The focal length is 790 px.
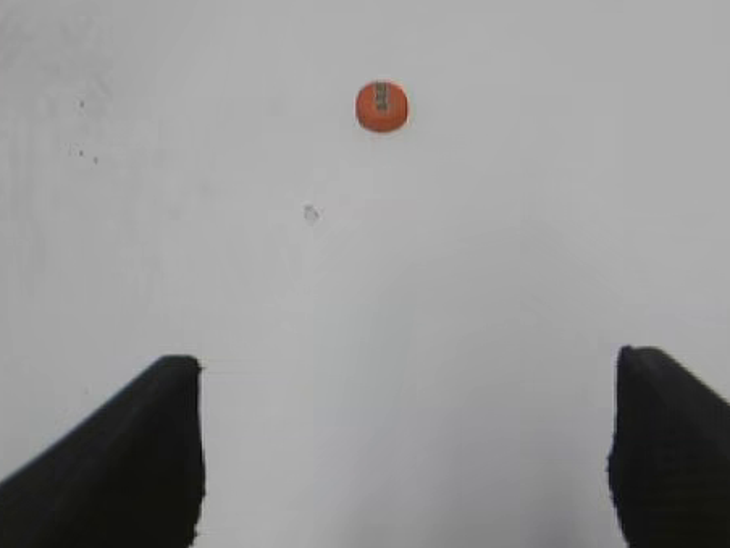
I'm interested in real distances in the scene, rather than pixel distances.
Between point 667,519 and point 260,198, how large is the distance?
1.117 ft

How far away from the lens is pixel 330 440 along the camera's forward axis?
345 millimetres

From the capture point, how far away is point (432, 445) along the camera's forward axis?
343 mm

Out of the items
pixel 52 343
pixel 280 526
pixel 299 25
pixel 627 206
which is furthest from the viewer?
pixel 299 25

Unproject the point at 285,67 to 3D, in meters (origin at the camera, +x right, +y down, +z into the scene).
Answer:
(-0.047, -0.123, 0.473)

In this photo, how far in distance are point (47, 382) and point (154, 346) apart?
46mm

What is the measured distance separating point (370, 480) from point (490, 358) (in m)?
0.079

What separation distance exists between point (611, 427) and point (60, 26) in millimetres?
396

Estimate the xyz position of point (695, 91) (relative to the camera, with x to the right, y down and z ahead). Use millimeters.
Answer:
(195, -108, 456)

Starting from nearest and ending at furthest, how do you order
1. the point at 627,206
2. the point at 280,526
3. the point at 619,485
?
the point at 619,485
the point at 280,526
the point at 627,206

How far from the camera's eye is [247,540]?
1.064ft

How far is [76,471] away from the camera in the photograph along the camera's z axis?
88mm

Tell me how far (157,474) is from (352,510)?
9.42 inches

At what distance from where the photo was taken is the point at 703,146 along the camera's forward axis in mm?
433

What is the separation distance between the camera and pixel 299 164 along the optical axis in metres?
0.431

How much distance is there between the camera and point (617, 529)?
32.2cm

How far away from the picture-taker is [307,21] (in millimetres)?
495

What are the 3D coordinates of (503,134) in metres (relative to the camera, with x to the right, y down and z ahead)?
(0.078, -0.078, 0.440)

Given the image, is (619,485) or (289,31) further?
(289,31)

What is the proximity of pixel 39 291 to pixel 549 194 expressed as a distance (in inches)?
10.19

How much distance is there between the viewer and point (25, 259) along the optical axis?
40.2 cm

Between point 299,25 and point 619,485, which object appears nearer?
point 619,485

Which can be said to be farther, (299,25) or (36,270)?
(299,25)
